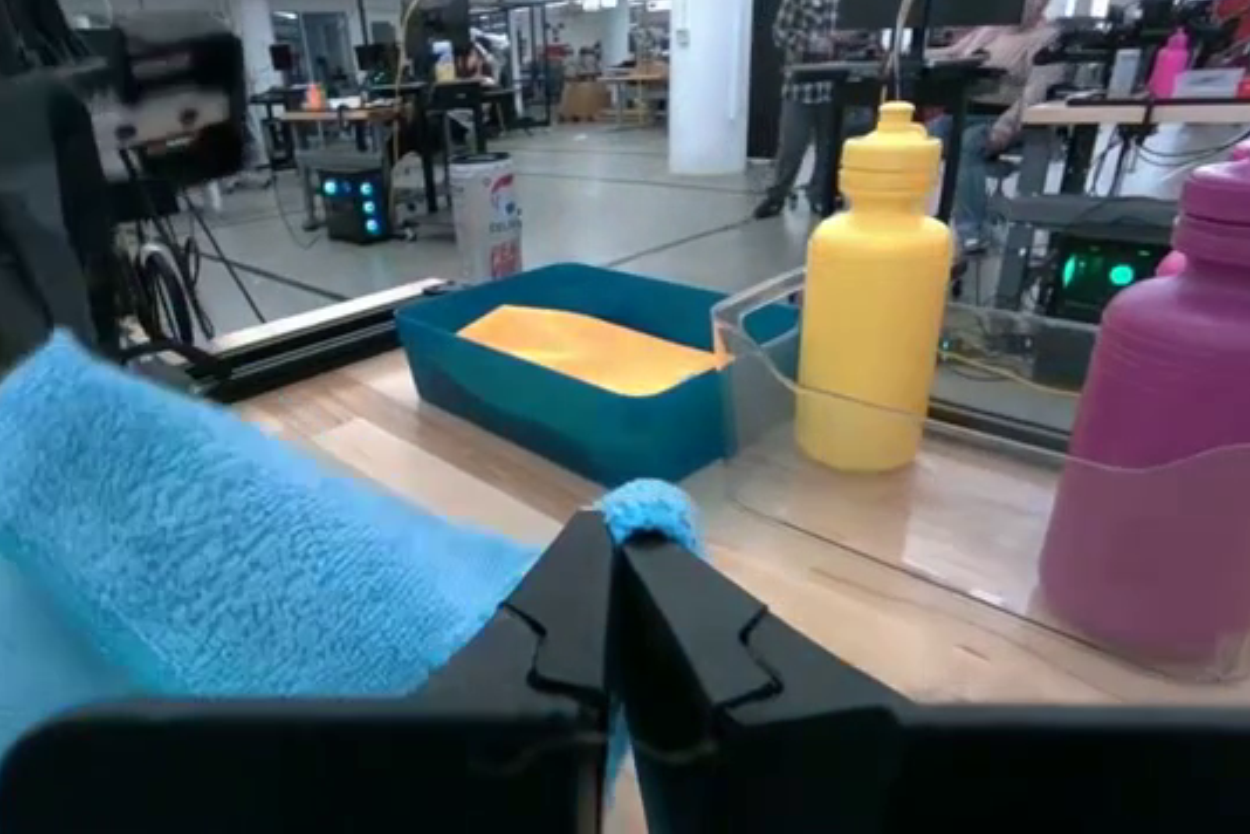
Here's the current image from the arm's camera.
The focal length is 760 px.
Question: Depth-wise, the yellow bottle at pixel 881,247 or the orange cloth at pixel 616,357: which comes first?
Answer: Looks like the yellow bottle.

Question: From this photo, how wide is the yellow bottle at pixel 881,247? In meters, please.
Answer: roughly 0.069 m

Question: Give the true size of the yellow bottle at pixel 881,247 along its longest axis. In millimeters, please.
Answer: About 183 mm, I think.

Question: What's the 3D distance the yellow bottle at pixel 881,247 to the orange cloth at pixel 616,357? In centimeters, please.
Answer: Close to 20.9 cm.

